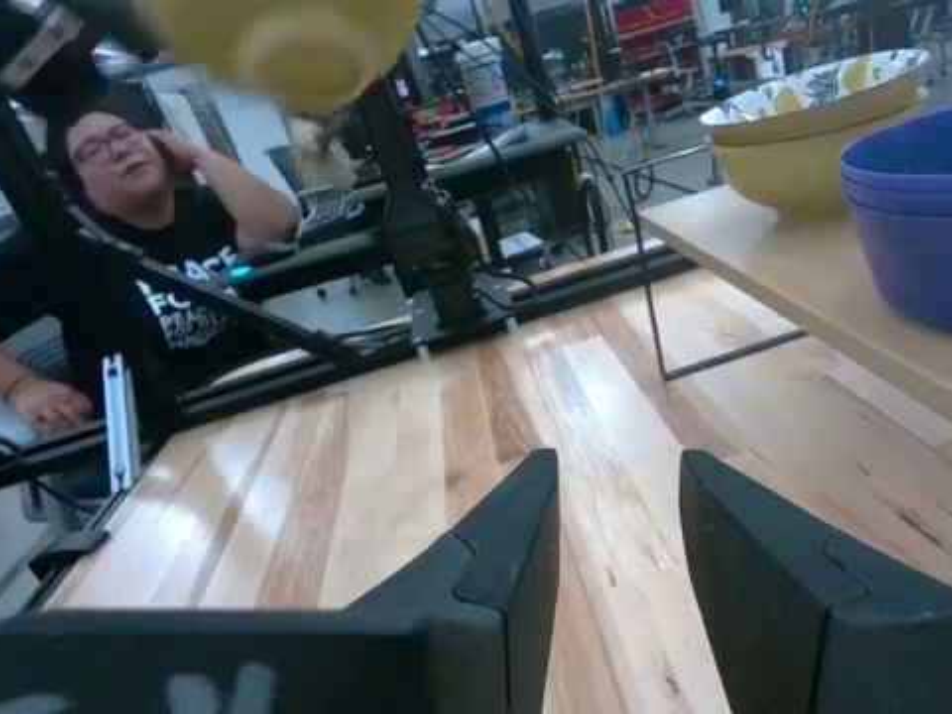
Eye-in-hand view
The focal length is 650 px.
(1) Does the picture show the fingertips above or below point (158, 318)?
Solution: Below
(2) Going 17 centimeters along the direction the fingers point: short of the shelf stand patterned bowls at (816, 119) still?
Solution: Yes
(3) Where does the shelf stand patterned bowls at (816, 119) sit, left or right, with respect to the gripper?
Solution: Right
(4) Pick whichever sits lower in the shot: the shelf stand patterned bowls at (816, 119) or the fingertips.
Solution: The fingertips
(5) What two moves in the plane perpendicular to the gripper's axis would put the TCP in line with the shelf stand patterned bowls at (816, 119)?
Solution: 11.6 centimeters right, then 5.7 centimeters up
